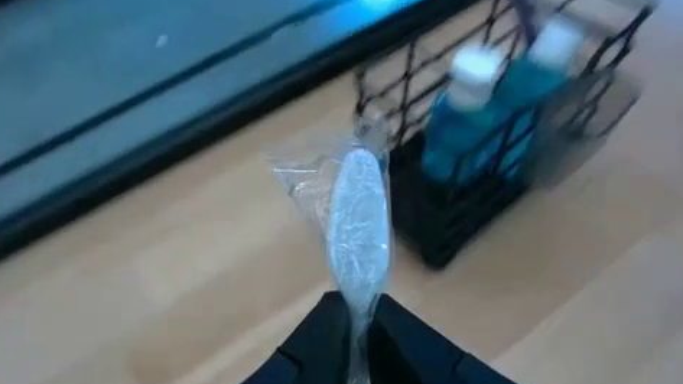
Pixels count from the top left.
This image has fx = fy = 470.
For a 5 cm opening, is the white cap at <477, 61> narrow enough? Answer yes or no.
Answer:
Yes.
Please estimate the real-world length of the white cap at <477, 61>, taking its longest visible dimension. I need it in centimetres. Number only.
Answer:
3
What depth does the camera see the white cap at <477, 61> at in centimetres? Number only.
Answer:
23
